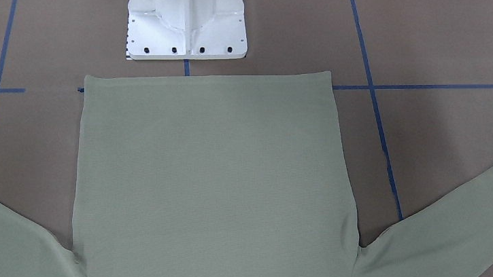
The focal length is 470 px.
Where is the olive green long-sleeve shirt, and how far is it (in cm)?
(215, 233), 86.0 cm
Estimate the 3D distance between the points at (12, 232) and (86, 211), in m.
0.133
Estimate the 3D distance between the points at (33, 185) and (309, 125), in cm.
55.9
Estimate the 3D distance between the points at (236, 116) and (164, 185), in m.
0.215
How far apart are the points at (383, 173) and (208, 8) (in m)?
0.514
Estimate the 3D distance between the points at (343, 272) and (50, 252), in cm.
52.1
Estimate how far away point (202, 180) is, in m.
0.906
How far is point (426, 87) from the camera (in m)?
1.026
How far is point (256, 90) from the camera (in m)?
1.004
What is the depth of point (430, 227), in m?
0.884
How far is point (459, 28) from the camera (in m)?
1.117
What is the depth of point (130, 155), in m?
0.925
